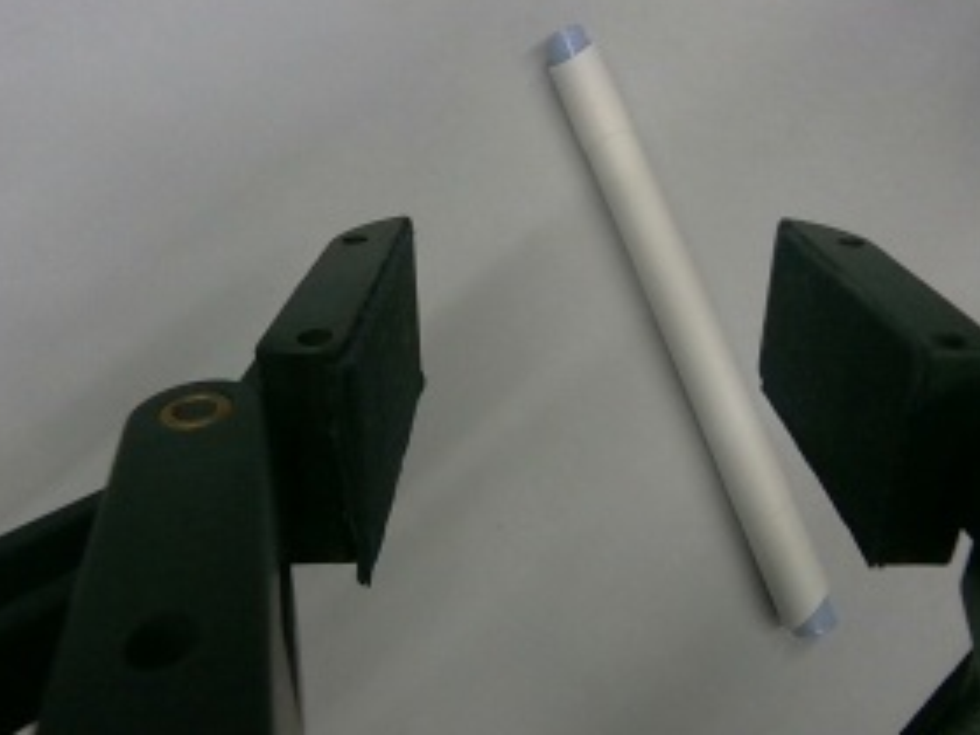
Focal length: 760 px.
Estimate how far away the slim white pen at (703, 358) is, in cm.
17.3
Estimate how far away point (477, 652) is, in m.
0.163
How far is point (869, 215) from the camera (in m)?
0.193
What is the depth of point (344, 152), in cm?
17.6
